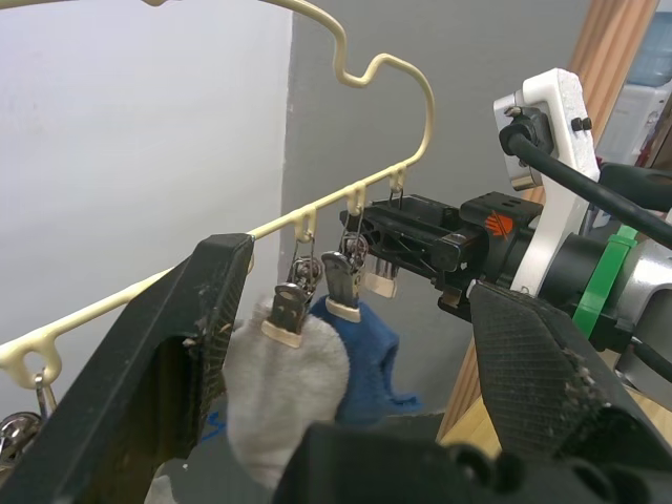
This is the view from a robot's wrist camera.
- Checking: how far is the surface at (243, 253) from my camera right now, in cm? Just the number.
= 8.8
- Tell me which of the surface at (112, 359) and the surface at (592, 259) is more distant from the lens.
= surface at (592, 259)
- the depth at the surface at (667, 284), in cm? Just the number.
= 14.2
- Measure the straight-line distance from the surface at (112, 359) to the surface at (243, 253). Answer in cm. Just the number.
= 3.4
